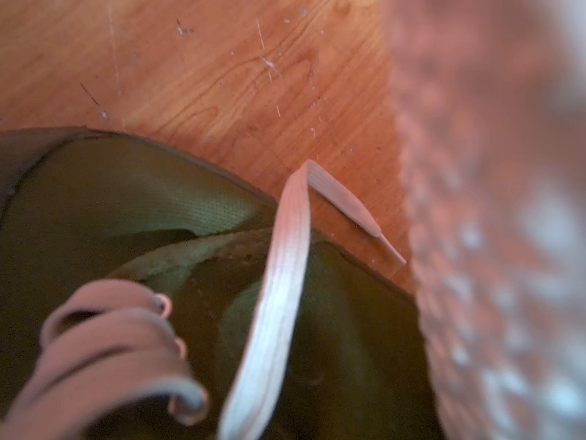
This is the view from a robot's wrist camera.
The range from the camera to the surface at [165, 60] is 118mm.
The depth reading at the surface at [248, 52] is 120mm.
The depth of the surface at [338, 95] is 125mm.
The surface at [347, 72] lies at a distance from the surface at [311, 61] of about 19mm.
